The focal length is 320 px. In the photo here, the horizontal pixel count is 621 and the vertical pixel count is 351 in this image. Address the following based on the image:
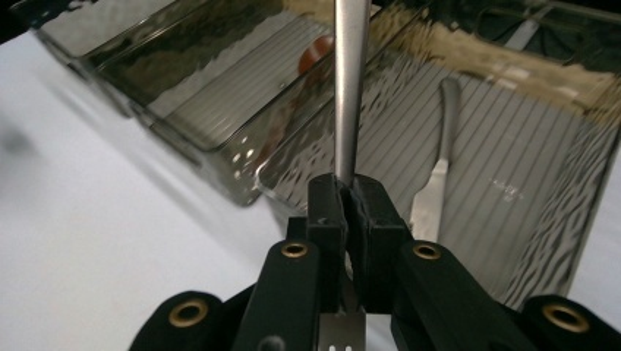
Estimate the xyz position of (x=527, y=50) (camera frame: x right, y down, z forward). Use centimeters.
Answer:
(19.0, -10.9, 27.6)

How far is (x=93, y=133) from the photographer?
12.94 inches

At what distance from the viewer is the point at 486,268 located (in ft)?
0.694

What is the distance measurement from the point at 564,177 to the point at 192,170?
29.2 centimetres

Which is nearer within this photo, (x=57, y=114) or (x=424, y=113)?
(x=424, y=113)

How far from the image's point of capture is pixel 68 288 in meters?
0.237

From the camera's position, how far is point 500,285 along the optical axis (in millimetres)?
205

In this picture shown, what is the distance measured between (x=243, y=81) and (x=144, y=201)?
0.162m

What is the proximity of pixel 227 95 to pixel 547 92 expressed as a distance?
0.305m

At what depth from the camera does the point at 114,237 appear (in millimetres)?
257

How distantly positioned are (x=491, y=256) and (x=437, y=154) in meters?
0.090

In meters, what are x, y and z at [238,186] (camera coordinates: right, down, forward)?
(-0.053, 0.008, 0.235)

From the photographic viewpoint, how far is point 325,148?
24.0 centimetres

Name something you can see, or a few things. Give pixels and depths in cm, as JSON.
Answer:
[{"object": "fork", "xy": [350, 87], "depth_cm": 8.4}]

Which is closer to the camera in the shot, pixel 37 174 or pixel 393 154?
pixel 393 154

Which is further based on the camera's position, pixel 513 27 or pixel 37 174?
pixel 37 174

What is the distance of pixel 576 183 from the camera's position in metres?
0.193

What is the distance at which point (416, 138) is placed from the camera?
10.91 inches
